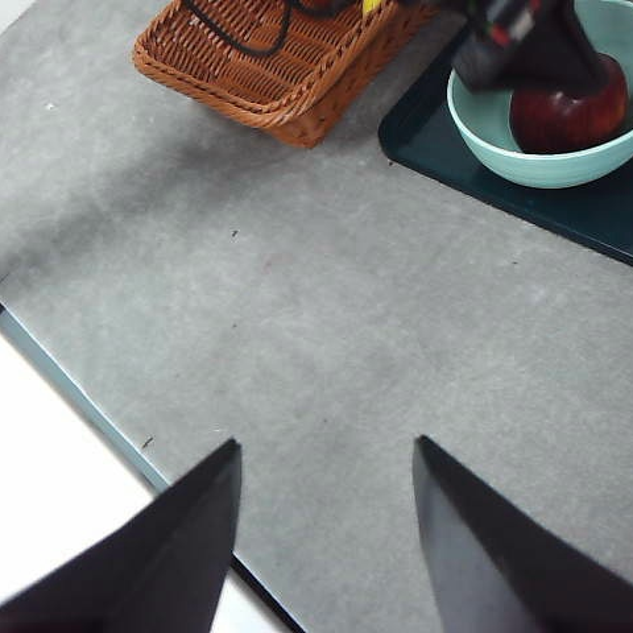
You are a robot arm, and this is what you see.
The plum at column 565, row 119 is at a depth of 0.32 m.
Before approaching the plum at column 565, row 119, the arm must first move 0.13 m right and 0.05 m up.
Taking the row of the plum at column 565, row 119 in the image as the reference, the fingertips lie below it.
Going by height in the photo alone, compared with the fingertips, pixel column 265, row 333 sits higher.
